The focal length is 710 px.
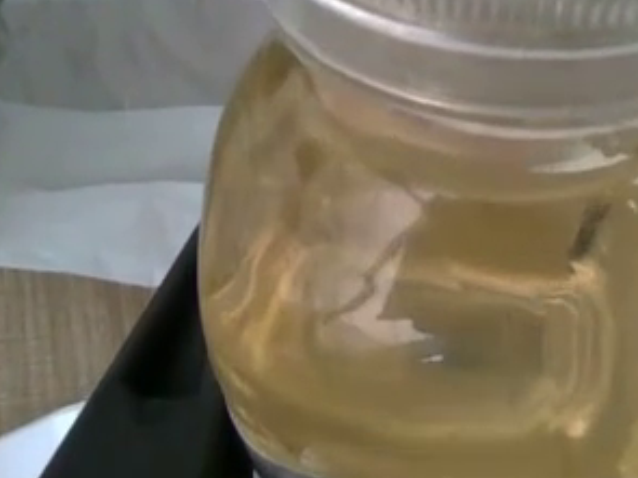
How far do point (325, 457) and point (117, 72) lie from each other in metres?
0.23

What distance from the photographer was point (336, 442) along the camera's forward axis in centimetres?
7.3

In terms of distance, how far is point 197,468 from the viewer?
7.3 centimetres

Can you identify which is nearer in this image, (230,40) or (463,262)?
(463,262)

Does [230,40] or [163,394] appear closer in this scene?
[163,394]

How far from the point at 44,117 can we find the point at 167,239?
0.09 metres

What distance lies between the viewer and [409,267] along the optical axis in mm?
71

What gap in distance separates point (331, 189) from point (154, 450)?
0.03 metres

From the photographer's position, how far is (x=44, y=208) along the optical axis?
0.583ft

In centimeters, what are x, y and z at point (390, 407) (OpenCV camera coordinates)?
(0.7, 1.7, 7.1)

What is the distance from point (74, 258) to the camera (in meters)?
0.17

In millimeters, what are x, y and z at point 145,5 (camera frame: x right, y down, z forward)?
(-70, -96, 295)

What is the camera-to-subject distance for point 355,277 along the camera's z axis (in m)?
0.07

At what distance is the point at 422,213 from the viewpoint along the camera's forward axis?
0.07m

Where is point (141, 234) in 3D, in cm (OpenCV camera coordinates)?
(-4.3, -0.1, 18.2)

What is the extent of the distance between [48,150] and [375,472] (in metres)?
0.19

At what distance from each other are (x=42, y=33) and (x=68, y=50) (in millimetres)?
10

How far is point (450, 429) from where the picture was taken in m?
0.07

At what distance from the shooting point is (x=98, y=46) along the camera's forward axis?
10.78 inches
